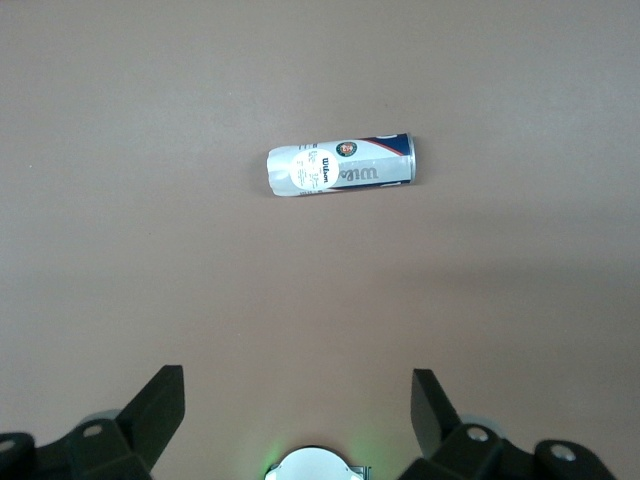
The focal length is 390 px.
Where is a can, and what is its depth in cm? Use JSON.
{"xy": [343, 165], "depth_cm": 55.0}
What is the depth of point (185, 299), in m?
0.688
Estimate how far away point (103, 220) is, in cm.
66.7
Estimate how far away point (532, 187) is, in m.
0.608
